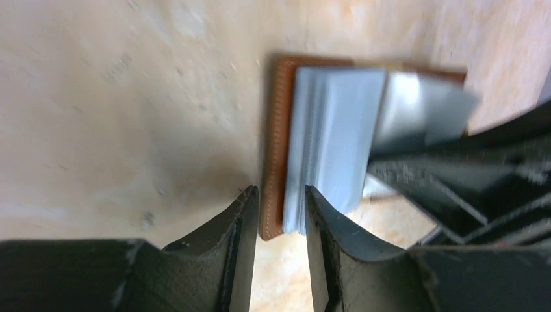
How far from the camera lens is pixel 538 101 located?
1.507 feet

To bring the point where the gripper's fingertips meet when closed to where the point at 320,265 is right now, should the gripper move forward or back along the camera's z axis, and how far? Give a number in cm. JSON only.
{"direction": "back", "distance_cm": 6.1}

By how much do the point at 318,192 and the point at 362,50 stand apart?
0.094 meters

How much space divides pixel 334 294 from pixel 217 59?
0.098m

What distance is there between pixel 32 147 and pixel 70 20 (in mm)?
43

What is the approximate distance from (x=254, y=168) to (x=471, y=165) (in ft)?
0.413

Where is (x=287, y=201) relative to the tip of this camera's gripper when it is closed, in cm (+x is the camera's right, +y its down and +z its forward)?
(0.4, 0.6, 0.8)

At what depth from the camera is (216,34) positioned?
0.114 m

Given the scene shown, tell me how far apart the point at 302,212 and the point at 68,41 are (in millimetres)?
128

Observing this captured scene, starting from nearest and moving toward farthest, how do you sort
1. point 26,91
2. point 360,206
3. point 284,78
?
point 26,91 < point 284,78 < point 360,206

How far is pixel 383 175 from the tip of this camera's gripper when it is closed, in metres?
0.082

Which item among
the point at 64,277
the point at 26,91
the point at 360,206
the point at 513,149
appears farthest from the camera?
the point at 360,206

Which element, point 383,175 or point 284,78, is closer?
point 284,78

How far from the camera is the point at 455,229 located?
7.36 inches

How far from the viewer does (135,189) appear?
115mm

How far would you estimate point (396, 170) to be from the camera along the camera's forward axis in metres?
0.186

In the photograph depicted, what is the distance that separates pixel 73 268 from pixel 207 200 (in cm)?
10.8

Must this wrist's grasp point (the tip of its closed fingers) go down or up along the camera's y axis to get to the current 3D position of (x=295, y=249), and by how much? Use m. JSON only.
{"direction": "down", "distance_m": 0.046}

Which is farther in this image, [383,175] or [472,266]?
[383,175]

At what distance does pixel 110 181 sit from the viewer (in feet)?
0.355

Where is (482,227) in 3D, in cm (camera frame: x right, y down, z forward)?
(12.8, 4.5, 17.5)

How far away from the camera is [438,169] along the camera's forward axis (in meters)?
0.176

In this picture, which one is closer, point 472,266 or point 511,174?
point 472,266

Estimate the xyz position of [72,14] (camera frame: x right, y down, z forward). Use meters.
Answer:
(-0.064, -0.044, 0.086)

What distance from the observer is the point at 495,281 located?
3.0 cm

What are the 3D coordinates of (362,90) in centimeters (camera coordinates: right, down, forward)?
(4.7, -3.7, 15.8)

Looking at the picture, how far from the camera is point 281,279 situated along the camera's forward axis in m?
0.195
